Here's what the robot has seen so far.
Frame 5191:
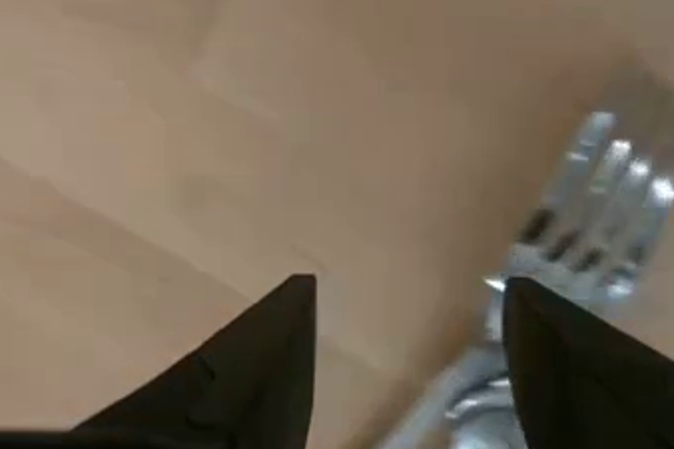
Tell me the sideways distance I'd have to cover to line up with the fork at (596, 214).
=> right 2.0 in
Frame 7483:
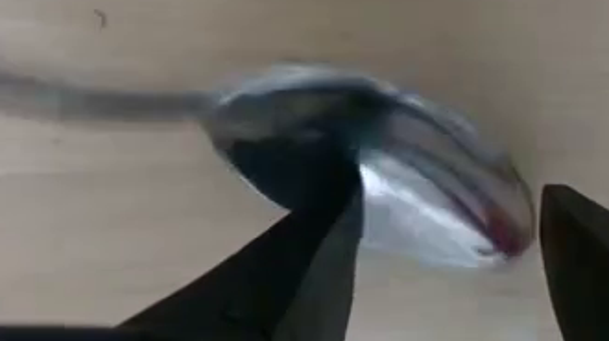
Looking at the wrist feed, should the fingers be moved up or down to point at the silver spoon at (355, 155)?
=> up
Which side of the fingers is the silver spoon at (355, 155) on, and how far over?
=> left 0.7 in
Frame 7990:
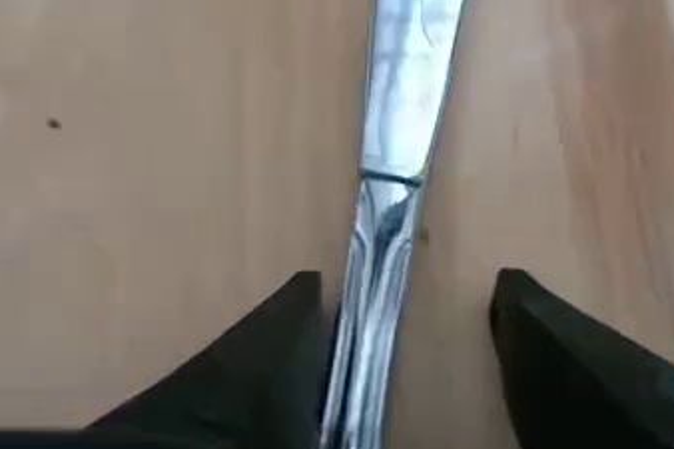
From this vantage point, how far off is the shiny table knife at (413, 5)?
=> about 3.8 in
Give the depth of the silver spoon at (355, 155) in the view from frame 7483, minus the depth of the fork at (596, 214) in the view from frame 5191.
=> -2.4 in
